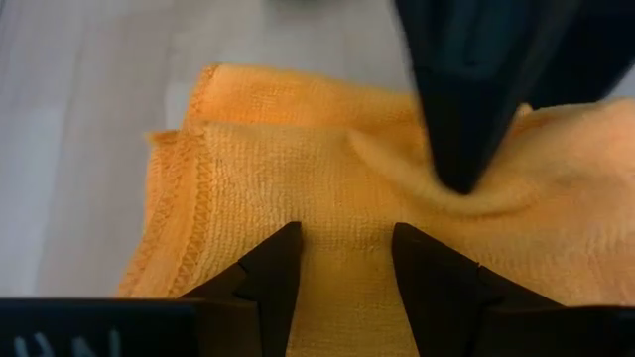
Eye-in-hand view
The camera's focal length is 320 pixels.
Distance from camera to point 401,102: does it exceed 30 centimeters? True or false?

False.

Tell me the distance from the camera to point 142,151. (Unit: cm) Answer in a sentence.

The distance between the camera and point 142,151 comes out to 13.9 centimeters.

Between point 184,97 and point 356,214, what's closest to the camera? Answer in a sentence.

Depth-wise, of point 184,97 and point 356,214, the nearer is point 356,214.

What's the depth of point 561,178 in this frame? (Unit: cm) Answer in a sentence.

Looking through the camera, point 561,178 is about 11.3 centimeters away.

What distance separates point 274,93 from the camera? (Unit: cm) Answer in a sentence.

The scene depth at point 274,93 is 12.9 centimeters.

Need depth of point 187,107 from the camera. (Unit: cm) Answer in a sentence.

The z-distance from the camera to point 187,107 is 14.5 centimeters.

